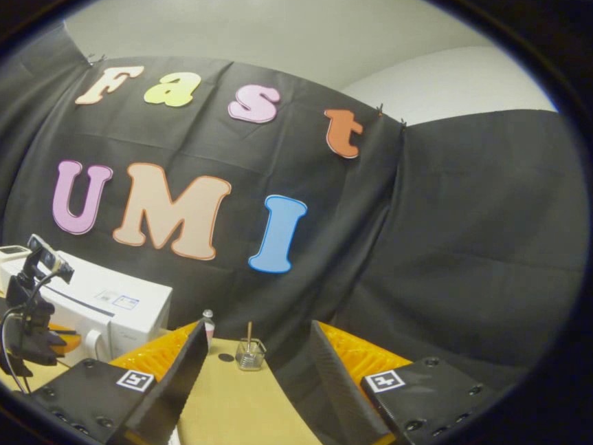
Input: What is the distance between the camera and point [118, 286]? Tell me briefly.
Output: Along the camera's viewing axis, point [118, 286] is 16 in out.
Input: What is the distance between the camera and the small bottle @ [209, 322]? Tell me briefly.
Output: Along the camera's viewing axis, the small bottle @ [209, 322] is 24 in out.
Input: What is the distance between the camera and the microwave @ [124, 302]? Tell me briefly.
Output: Along the camera's viewing axis, the microwave @ [124, 302] is 14 in out.
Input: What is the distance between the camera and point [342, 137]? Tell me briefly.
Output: Along the camera's viewing axis, point [342, 137] is 35 in out.
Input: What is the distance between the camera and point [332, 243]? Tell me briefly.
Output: Along the camera's viewing axis, point [332, 243] is 34 in out.
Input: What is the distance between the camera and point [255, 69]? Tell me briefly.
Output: Along the camera's viewing axis, point [255, 69] is 31 in out.
